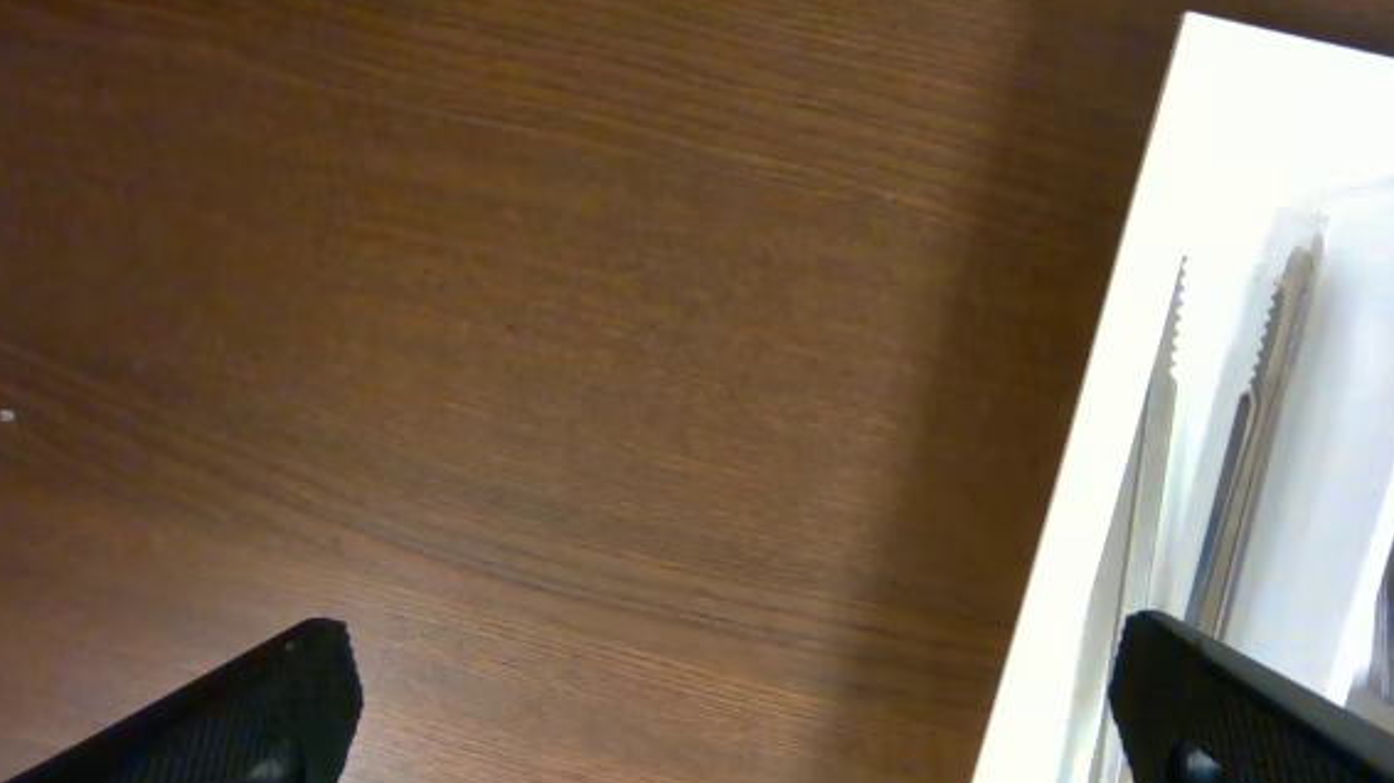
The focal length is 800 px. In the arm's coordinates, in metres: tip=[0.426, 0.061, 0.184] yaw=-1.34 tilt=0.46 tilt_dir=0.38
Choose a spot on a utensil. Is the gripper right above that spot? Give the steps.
Utensil: pixel (1257, 419)
Going straight down, the gripper lands at: (780, 468)
Gap right in the image ≈ 0.163 m
Gap up in the image ≈ 0.019 m
Image right, in the arm's axes = (cos(yaw), sin(yaw)) = (cos(-1.34), sin(-1.34)) = (0.229, -0.973)
Image up, in the arm's axes = (-sin(yaw), cos(yaw)) = (0.973, 0.229)
Move = gap right * image right + gap up * image up = 0.163 * (0.229, -0.973) + 0.019 * (0.973, 0.229) = (0.056, -0.154) m
New position = tip + move = (0.426, 0.061) + (0.056, -0.154) = (0.482, -0.093) m
Length of the move = sqrt(0.056^2 + (-0.154)^2) = 0.164 m
Lined up (within 0.02 m)? 0.164 >= 0.02, so no
